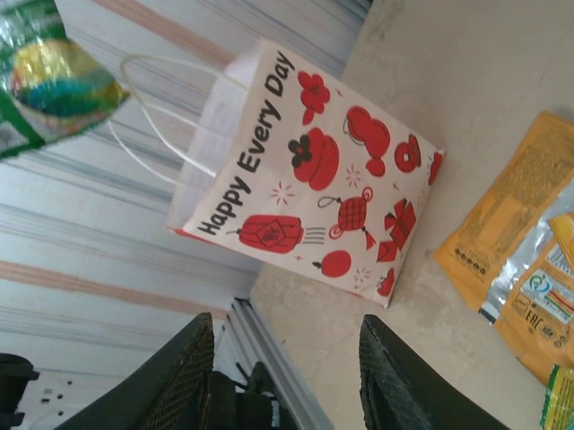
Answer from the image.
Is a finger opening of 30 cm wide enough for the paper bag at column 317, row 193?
Yes
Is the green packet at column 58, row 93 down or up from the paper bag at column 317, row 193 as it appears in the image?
up
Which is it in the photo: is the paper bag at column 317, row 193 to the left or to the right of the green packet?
right
